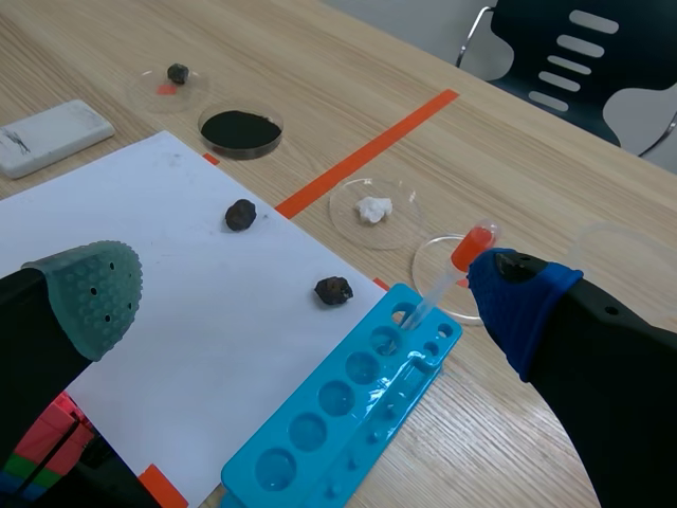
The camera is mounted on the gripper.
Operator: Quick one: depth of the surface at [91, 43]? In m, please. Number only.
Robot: 0.517
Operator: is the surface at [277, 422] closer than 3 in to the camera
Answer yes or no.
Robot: No
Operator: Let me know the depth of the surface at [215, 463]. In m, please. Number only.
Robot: 0.254
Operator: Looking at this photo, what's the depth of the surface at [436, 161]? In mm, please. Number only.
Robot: 461
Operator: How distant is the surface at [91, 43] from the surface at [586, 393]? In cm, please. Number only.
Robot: 64.2
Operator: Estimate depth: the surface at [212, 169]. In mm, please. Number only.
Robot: 408
